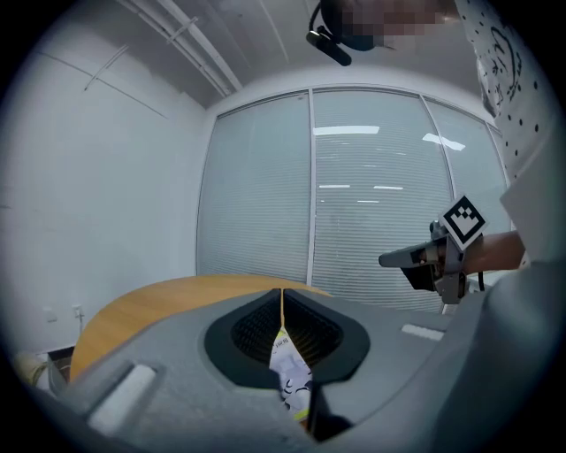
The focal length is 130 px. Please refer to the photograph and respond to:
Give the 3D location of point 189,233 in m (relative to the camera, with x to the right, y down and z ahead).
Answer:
(-0.939, 0.091, 1.175)

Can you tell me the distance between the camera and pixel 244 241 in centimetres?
101.9

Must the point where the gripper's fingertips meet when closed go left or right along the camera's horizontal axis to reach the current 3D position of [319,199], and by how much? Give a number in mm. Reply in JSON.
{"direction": "right", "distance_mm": 237}

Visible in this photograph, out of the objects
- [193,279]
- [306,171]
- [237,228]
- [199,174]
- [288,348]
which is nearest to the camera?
[288,348]

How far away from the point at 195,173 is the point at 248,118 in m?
0.80

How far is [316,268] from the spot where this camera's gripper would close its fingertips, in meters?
0.80

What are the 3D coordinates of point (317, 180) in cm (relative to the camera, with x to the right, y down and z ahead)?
(24.0, -30.7, 88.8)

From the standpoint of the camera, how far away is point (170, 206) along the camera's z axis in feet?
3.38

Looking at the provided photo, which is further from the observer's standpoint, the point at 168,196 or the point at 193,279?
the point at 168,196

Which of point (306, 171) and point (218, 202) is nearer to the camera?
point (306, 171)

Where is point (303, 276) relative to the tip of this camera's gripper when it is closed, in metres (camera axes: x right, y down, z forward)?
(0.131, 0.305, 0.757)

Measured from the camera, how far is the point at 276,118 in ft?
3.41

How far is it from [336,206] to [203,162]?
4.503 feet

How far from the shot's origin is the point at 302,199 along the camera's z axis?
0.91 m

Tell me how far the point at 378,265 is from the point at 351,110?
1.23 meters

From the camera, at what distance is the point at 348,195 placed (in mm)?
822

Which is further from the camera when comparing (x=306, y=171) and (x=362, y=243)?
(x=306, y=171)

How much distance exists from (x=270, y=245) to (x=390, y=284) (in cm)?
87.5

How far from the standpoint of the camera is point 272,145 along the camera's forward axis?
1.02 m

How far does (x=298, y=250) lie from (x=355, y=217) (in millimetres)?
436

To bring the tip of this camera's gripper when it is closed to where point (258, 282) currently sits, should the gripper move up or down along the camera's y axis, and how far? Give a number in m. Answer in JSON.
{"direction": "down", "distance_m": 0.302}

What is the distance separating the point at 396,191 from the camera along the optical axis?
724mm

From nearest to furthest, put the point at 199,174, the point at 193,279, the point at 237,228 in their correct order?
the point at 193,279 < the point at 237,228 < the point at 199,174

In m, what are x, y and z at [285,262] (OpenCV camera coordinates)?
(0.012, 0.269, 0.913)

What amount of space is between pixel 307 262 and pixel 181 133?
5.957ft

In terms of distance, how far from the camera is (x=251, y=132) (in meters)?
1.10

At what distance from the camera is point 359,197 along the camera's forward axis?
800 millimetres
